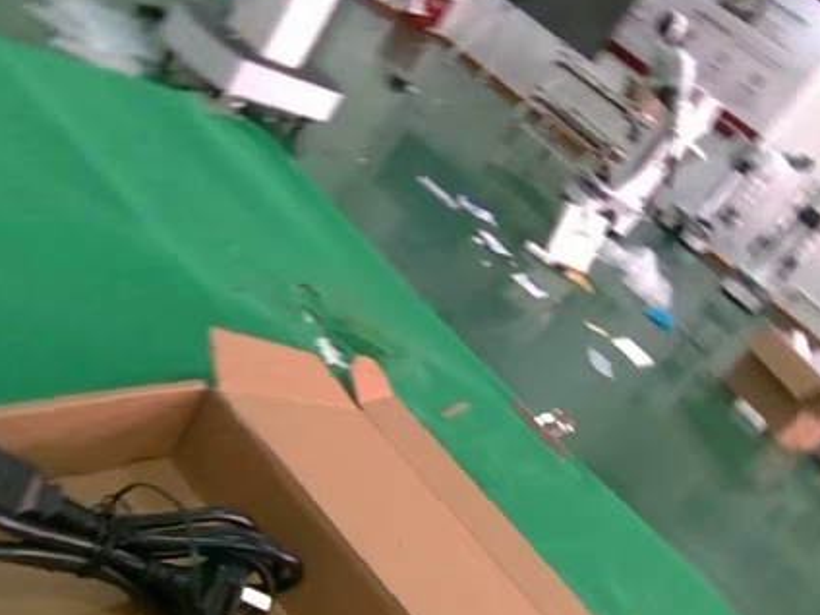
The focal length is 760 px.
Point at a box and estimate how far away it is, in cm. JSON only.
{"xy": [801, 409], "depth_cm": 364.6}
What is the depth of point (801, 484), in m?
3.76
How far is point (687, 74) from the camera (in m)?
4.95
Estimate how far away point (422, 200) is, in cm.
384.0
